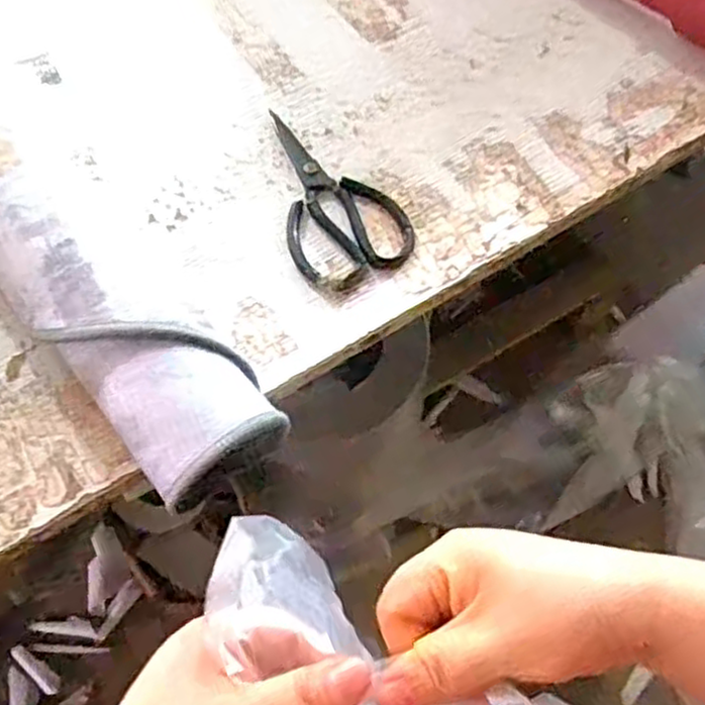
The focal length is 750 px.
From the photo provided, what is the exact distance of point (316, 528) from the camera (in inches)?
46.26

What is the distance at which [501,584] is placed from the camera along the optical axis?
0.285m

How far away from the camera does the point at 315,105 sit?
723 millimetres

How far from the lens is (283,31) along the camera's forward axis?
77.1 cm

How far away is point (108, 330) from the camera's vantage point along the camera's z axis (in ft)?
1.639

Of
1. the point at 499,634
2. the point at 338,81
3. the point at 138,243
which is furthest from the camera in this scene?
the point at 338,81

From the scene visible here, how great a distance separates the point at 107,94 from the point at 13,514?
0.423 m

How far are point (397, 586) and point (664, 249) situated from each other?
1499mm

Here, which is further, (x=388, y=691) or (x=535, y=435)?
(x=535, y=435)

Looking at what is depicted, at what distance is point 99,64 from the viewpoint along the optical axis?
77.1cm

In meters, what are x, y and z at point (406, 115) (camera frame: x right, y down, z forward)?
(0.051, -0.225, 0.716)

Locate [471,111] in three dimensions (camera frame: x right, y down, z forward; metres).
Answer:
(0.113, -0.230, 0.719)

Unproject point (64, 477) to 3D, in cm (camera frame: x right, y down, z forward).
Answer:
(-21.2, 9.2, 55.4)

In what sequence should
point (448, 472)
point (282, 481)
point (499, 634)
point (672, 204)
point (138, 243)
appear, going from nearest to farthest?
point (499, 634), point (138, 243), point (282, 481), point (448, 472), point (672, 204)

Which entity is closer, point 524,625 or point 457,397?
point 524,625

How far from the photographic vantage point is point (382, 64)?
747 mm

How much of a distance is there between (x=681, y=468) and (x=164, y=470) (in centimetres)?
104.8

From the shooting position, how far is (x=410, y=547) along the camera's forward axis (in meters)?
1.243

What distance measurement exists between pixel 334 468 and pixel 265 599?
89.5cm

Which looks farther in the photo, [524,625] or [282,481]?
[282,481]

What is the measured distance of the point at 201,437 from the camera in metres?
0.485

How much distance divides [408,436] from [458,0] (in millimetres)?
686

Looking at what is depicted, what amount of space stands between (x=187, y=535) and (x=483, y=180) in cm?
69.4
